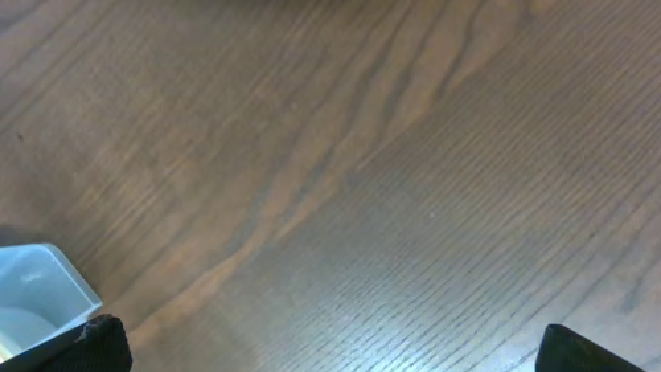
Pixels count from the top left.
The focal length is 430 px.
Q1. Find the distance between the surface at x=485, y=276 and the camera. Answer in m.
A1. 0.28 meters

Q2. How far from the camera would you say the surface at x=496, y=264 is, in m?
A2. 0.28 meters

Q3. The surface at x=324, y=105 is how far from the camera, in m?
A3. 0.28 meters

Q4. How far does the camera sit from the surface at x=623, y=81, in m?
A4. 0.26 meters

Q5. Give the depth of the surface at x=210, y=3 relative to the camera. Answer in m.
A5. 0.29 meters

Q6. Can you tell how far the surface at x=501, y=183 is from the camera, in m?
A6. 0.27 meters

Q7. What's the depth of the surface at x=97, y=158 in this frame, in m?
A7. 0.31 meters

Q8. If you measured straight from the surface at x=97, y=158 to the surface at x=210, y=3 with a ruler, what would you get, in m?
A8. 0.14 meters

